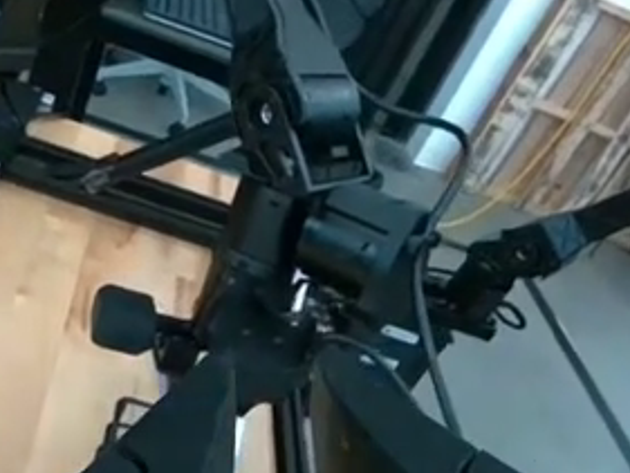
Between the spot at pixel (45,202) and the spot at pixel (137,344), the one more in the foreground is the spot at pixel (137,344).
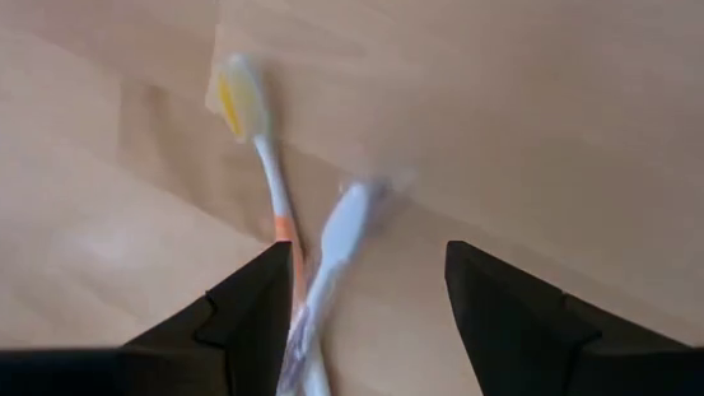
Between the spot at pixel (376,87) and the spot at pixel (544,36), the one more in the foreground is the spot at pixel (544,36).
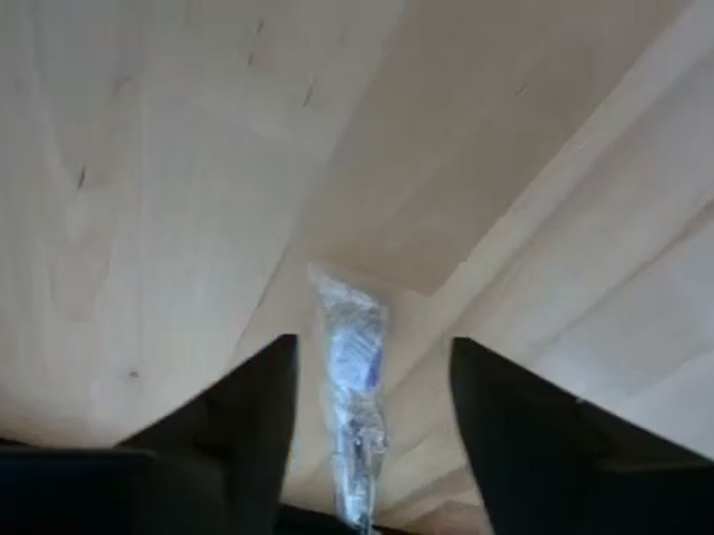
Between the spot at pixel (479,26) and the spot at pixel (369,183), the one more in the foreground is the spot at pixel (479,26).
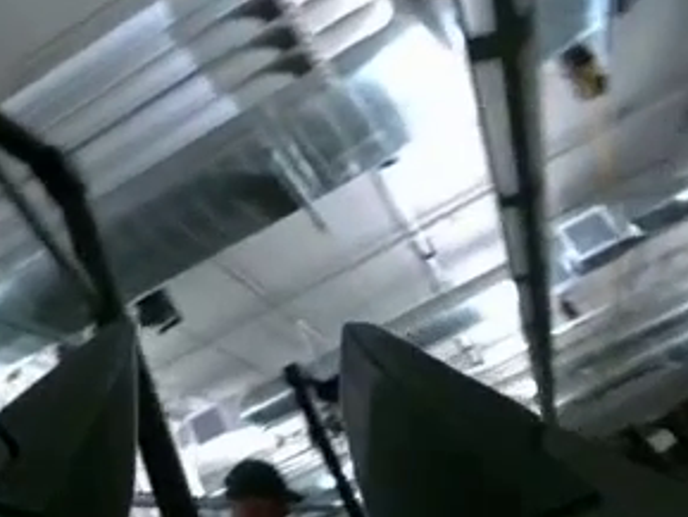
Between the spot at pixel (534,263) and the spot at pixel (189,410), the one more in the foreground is the spot at pixel (534,263).
